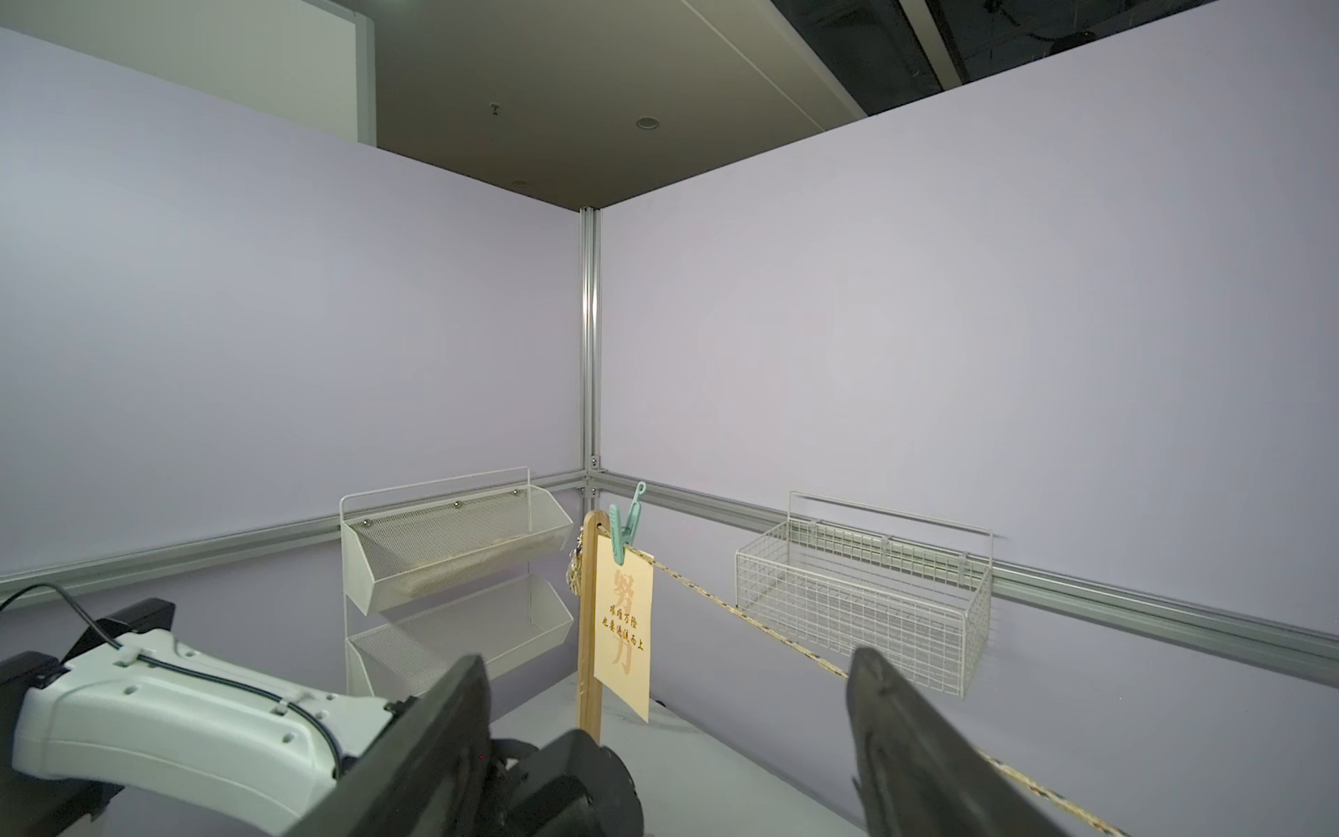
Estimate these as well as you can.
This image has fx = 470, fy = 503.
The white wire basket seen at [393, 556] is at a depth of 74 centimetres.
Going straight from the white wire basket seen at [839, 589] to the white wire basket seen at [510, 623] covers 59 centimetres.
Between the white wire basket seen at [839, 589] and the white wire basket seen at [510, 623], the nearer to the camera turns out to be the white wire basket seen at [839, 589].
